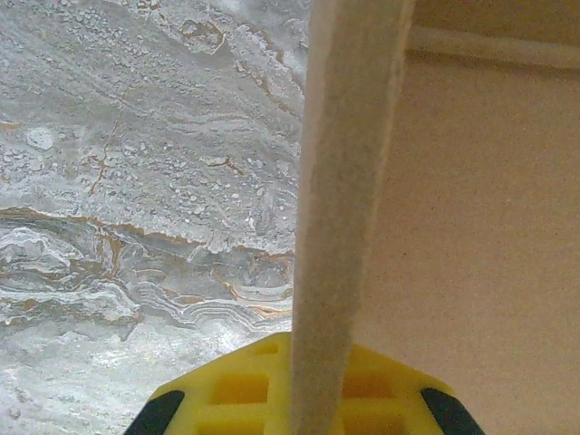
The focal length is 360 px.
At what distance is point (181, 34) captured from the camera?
18.2 centimetres

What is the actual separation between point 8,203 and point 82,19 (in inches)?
3.67

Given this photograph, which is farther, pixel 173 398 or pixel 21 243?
pixel 21 243

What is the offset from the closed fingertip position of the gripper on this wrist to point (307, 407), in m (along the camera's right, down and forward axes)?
(0.001, -0.005, -0.037)

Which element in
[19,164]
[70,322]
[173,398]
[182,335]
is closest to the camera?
[173,398]

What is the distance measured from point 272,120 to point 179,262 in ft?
0.329

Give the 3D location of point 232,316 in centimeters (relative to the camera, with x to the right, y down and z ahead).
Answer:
(-4.0, 6.4, 23.0)

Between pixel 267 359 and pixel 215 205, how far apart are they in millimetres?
146

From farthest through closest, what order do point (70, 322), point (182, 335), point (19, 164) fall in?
point (182, 335)
point (70, 322)
point (19, 164)

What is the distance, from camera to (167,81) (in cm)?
18.4

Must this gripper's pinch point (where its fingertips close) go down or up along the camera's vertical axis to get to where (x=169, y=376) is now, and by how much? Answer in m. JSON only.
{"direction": "down", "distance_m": 0.064}

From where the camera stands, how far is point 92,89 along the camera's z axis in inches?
6.73

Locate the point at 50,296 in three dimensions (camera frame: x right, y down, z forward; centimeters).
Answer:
(-12.7, 4.1, 18.3)

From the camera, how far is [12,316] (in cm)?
17.8

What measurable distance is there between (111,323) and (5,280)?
55 mm

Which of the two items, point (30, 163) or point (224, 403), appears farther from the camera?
point (30, 163)

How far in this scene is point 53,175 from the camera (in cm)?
17.2

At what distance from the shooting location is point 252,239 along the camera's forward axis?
22.5cm

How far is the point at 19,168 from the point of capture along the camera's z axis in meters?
0.165

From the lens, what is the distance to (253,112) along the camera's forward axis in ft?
0.678

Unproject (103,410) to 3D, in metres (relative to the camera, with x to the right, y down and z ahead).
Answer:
(-0.113, 0.114, 0.208)

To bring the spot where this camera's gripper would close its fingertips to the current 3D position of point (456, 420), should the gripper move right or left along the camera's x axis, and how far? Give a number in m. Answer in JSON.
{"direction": "right", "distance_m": 0.023}

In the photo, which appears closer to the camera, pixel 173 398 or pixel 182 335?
pixel 173 398

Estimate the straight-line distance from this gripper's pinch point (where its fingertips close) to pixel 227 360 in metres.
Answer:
0.025

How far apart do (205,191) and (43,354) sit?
122mm

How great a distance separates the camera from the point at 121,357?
0.676ft

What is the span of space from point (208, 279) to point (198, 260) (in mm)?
14
